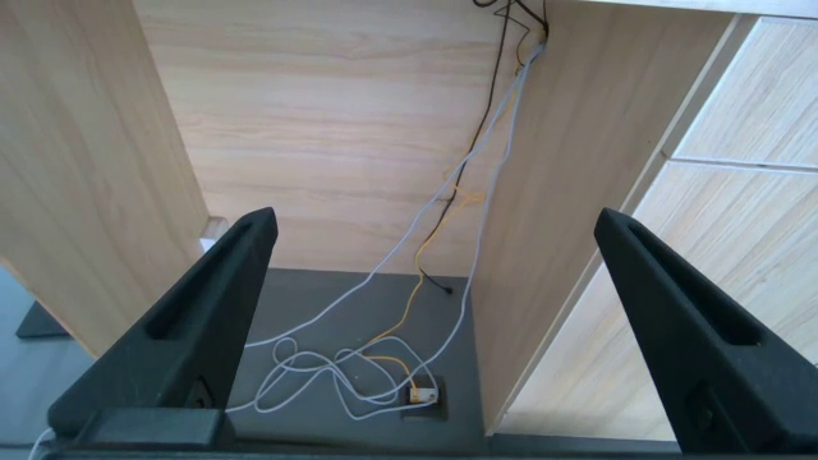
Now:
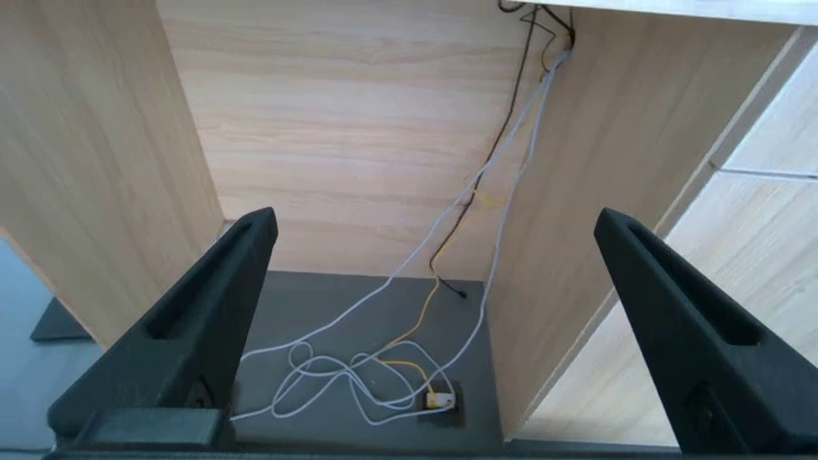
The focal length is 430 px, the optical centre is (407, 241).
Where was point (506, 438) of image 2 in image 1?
[488, 433]
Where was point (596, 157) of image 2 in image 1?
[565, 150]
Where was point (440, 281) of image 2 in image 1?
[425, 277]
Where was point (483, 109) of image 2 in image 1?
[461, 104]
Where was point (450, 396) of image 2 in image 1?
[433, 391]
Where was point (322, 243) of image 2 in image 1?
[307, 239]
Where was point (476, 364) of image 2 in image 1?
[459, 360]
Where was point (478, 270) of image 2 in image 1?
[461, 265]
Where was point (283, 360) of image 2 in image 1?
[267, 356]
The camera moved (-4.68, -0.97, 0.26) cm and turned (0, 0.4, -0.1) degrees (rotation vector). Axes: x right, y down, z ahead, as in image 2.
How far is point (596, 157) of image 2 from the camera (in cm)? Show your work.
In image 1: (565, 150)
Lens distortion: small
Without the rotation = (565, 150) rotated by (0, -0.4, 0.1) degrees = (562, 151)
Shift in x = 562 − 596 = -34 px
Pixels from centre = 562 − 407 = 155 px
Depth = (focal length × move right − pixels from centre × move ahead) / shift = (430 × (-4.68) − 155 × 0.26) / (-34) = (-2012.4 − 40.3) / (-34) = -2052.7 / (-34) = 60.4 cm
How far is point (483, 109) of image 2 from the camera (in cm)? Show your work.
In image 1: (461, 104)
Lens distortion: small
Without the rotation = (461, 104) rotated by (0, -0.4, 0.1) degrees = (458, 104)
Shift in x = 458 − 483 = -25 px
Pixels from centre = 458 − 407 = 51 px
Depth = (focal length × move right − pixels from centre × move ahead) / shift = (430 × (-4.68) − 51 × 0.26) / (-25) = (-2012.4 − 13.26) / (-25) = -2025.66 / (-25) = 81.0 cm
